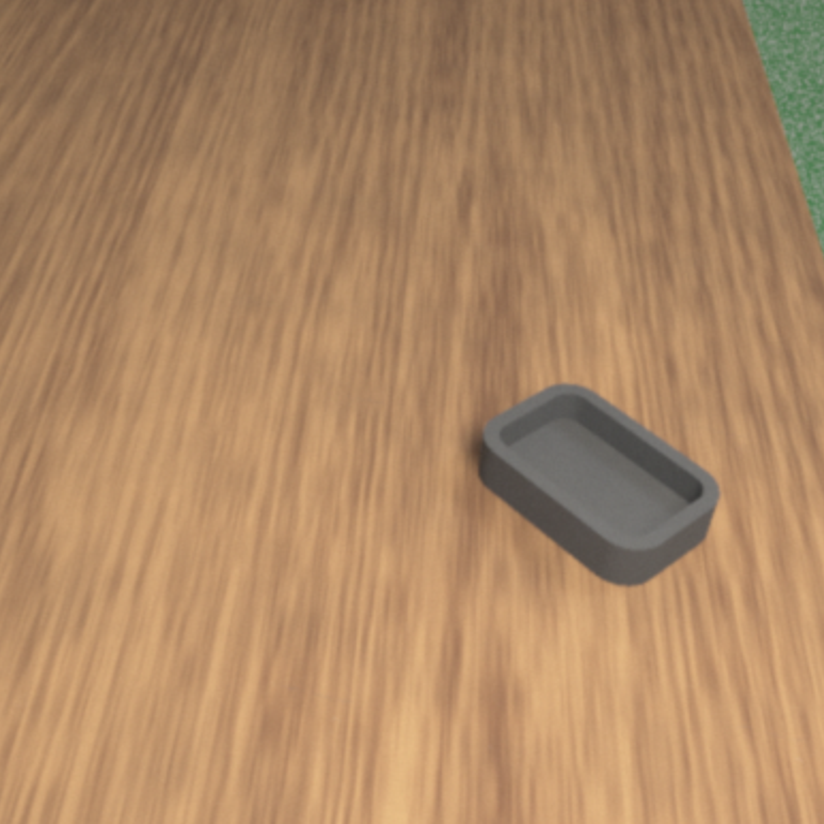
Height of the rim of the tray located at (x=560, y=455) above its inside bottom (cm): 1.8 cm
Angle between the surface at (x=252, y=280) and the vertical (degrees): 90 deg
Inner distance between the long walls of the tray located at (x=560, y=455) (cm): 6.0 cm
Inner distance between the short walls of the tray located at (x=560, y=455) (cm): 9.6 cm
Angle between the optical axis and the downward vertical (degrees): 49 deg
